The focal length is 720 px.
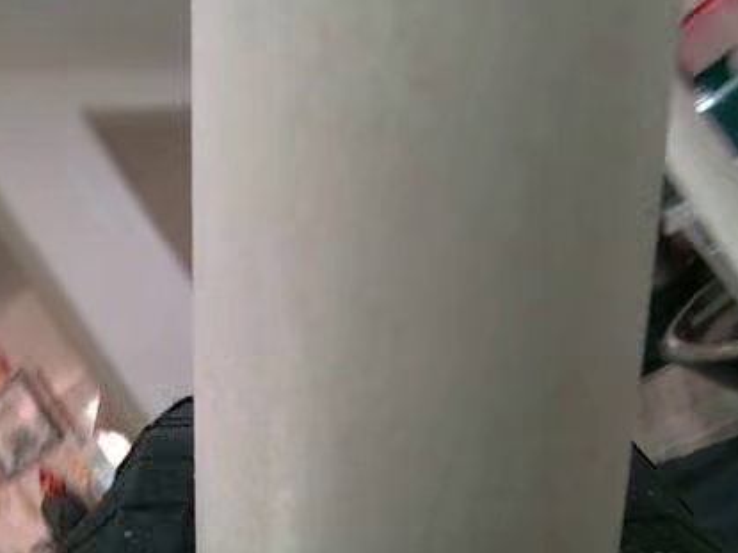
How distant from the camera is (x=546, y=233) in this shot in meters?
0.057

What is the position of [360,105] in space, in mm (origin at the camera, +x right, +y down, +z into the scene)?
(-1, -13, 55)

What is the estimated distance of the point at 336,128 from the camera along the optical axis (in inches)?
2.17

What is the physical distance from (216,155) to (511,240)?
24mm

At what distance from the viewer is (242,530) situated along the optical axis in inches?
2.11

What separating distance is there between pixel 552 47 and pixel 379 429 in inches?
1.21

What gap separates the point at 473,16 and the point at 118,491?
0.169 feet

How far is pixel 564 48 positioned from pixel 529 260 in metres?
0.016

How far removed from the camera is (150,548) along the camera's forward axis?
59mm

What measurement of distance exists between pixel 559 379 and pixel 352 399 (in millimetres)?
17

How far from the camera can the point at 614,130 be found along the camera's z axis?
0.059m

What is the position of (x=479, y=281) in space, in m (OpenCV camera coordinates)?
(0.008, 0.000, 0.055)

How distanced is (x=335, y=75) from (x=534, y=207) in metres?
0.018

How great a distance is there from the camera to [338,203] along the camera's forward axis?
0.055 m

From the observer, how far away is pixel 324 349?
5.3 centimetres

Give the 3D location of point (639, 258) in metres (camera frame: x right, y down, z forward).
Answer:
(0.022, -0.001, 0.063)

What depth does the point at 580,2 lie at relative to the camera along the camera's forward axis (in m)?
0.056

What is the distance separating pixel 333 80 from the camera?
55 millimetres
